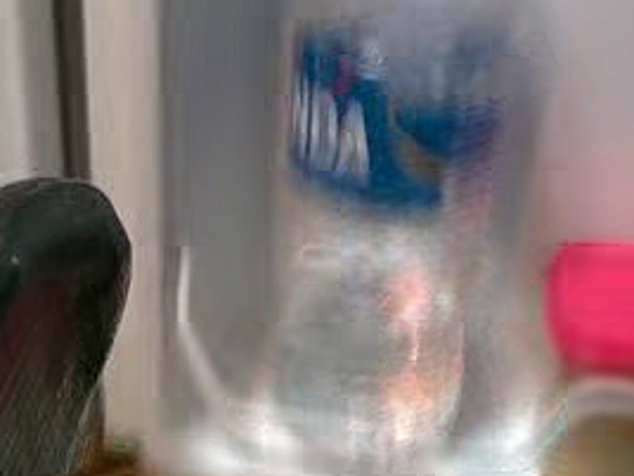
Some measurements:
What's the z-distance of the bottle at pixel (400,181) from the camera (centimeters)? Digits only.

25

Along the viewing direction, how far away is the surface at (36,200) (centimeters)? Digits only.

9

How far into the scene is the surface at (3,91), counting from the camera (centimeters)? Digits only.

34

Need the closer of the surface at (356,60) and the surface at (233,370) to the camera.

surface at (356,60)

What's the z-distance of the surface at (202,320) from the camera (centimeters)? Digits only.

28

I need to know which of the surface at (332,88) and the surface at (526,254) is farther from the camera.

surface at (526,254)

